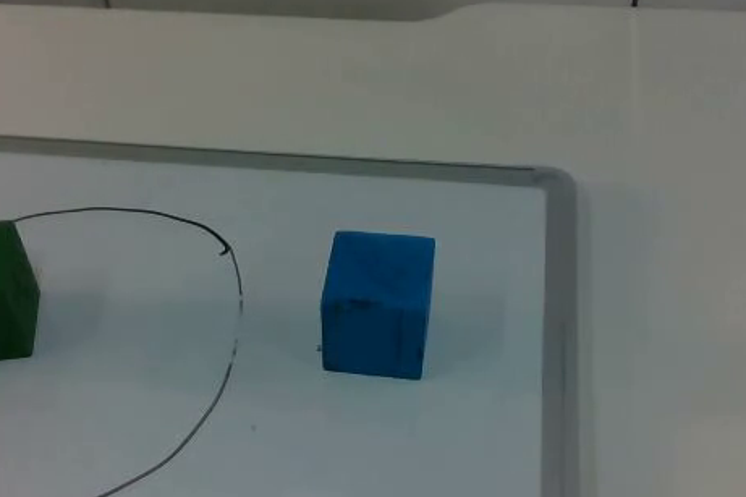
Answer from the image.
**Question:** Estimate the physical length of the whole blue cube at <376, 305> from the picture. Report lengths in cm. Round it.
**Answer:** ~7 cm

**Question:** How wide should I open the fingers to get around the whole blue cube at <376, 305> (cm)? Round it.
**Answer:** ~5 cm

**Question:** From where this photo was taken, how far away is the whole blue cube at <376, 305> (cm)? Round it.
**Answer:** ~44 cm

